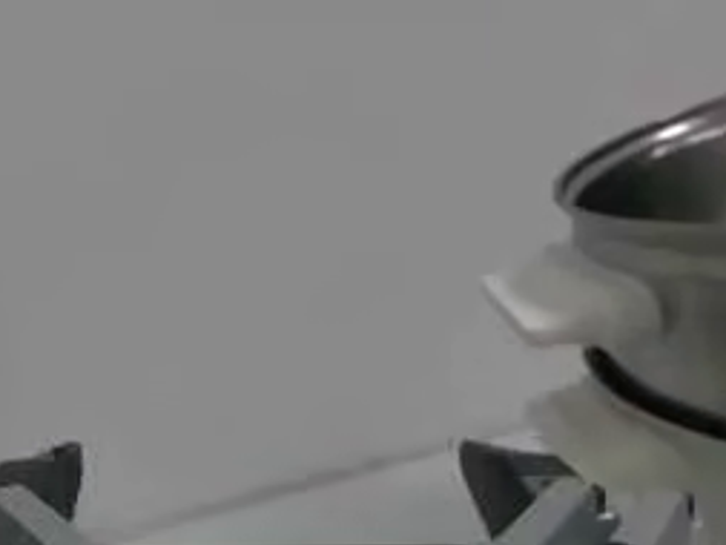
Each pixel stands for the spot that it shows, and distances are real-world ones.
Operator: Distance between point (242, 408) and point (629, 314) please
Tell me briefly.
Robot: 387 millimetres or so.
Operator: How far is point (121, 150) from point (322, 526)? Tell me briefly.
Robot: Estimated: 284 millimetres.
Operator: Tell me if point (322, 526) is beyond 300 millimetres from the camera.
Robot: Yes.
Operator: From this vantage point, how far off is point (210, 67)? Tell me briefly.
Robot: 619 millimetres or so.
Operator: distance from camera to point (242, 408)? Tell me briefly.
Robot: That's 673 millimetres.
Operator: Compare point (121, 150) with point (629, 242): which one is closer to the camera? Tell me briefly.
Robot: Should be point (629, 242).
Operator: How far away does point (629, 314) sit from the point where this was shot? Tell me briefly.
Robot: I'd estimate 339 millimetres.
